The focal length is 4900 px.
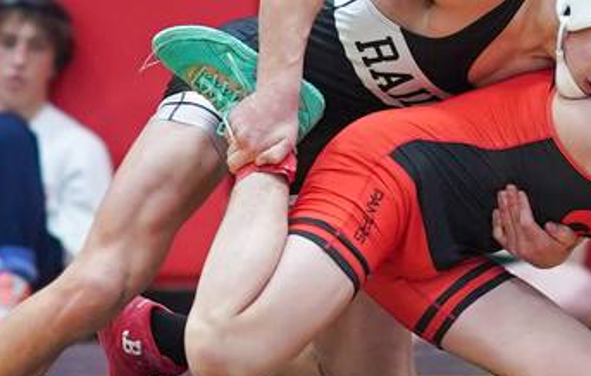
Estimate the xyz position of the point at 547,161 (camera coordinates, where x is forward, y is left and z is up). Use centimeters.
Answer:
(877, -45, 5)

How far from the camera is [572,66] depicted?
28.2ft

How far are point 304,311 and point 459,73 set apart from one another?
3.09ft

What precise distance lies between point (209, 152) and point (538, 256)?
2.06ft

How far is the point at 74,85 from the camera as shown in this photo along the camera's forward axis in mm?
16431

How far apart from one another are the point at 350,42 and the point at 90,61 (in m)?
7.31

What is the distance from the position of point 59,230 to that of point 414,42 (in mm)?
6362

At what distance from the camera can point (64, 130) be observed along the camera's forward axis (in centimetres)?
1591

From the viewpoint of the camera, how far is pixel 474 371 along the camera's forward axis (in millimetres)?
13702

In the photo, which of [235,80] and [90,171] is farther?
[90,171]

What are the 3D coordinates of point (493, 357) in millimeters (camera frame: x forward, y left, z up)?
(8759, -354, -304)

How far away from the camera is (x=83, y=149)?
15749 millimetres

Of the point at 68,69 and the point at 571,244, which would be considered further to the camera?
the point at 68,69

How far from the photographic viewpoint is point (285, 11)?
8.59 metres

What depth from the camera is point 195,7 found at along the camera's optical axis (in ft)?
53.6

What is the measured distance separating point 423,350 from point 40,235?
1214mm

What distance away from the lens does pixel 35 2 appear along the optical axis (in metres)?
16.0

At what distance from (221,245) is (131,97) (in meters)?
7.93

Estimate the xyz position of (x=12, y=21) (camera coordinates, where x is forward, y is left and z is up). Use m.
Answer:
(15.91, 0.92, 0.54)

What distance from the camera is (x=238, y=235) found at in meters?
8.45
